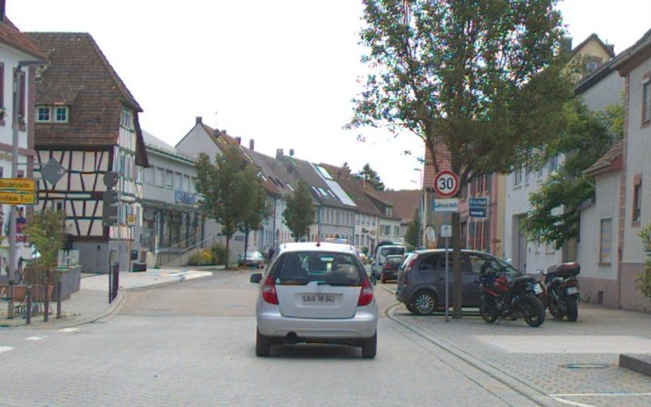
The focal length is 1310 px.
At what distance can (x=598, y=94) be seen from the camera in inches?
1959

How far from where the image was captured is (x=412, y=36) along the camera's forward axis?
3019cm

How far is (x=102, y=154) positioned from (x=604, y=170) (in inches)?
1374

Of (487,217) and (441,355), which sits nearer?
(441,355)

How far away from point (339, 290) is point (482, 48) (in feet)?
38.3

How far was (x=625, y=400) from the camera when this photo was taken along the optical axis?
42.1ft

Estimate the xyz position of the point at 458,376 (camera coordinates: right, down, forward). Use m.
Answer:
(1.64, 2.03, 15.95)

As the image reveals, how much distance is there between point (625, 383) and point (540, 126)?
16.2 metres

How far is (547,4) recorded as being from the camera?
29817 millimetres

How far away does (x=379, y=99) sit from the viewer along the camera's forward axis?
98.6ft

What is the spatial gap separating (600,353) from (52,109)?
55.9 m

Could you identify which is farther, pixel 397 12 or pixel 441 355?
pixel 397 12

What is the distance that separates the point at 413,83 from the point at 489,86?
119 inches

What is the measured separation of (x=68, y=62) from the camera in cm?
7331

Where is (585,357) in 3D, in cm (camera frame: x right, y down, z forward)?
(369, 208, 1826)

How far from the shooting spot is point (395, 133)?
3154cm

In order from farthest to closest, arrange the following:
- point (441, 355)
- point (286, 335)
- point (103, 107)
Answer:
point (103, 107)
point (441, 355)
point (286, 335)

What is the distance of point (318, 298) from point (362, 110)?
1279 centimetres

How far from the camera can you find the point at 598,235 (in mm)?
42769

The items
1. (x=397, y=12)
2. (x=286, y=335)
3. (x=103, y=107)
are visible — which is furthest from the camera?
(x=103, y=107)

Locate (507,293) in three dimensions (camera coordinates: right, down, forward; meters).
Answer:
(3.93, 1.85, 27.94)

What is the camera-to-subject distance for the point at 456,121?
1121 inches
